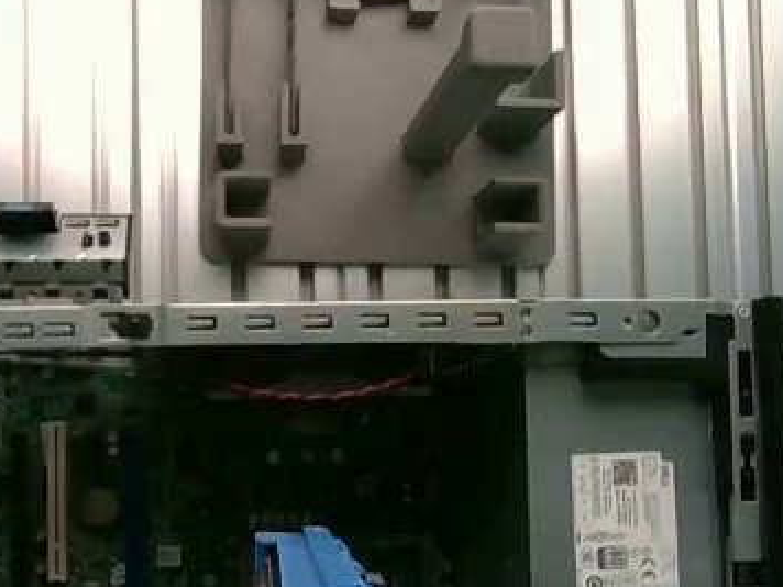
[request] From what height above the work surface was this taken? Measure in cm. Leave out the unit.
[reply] 50.2
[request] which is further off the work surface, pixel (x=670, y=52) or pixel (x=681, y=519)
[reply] pixel (x=681, y=519)
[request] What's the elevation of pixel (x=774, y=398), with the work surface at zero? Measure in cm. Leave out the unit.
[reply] 17.1
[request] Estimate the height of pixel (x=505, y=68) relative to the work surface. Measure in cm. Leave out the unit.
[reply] 14.2
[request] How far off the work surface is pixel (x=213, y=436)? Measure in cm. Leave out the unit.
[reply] 2.1
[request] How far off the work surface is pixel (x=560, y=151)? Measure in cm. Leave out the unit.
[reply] 0.0
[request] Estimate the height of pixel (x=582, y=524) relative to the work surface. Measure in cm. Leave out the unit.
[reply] 15.9
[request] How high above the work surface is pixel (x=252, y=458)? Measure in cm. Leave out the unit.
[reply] 2.1
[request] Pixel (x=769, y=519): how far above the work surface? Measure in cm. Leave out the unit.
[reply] 17.1
